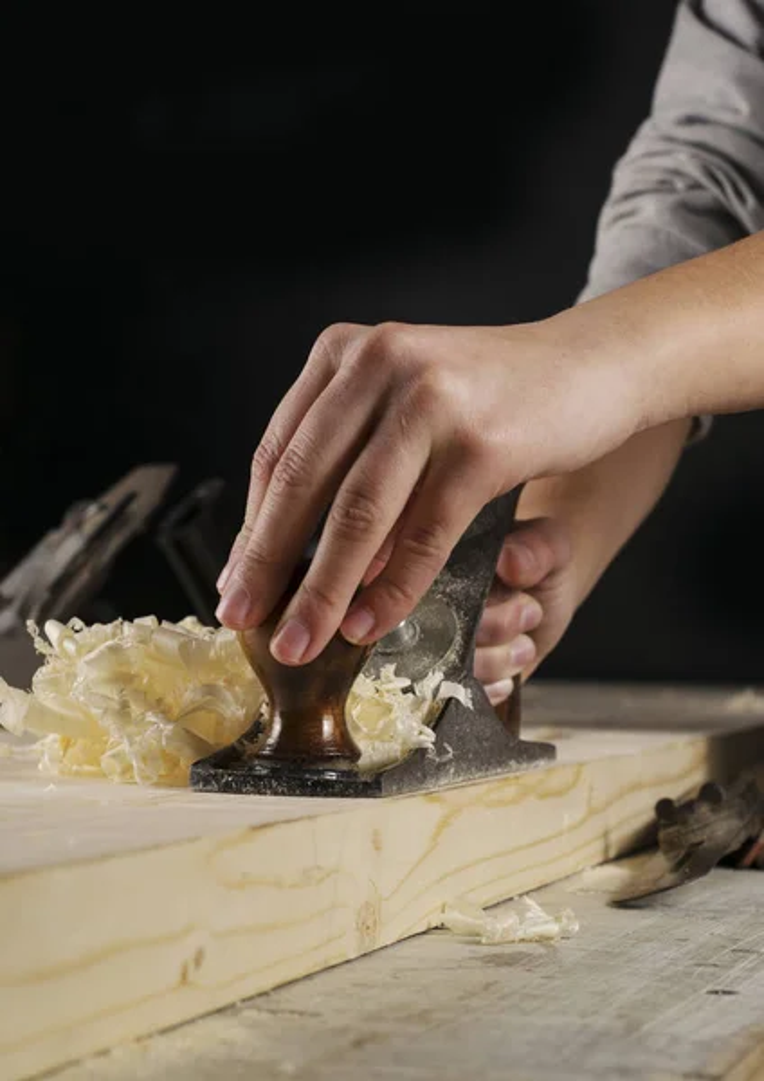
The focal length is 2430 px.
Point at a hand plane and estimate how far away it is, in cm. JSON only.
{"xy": [325, 687], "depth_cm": 98.1}
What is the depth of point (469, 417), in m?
0.951
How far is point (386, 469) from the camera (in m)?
0.940
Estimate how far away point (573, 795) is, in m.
1.119
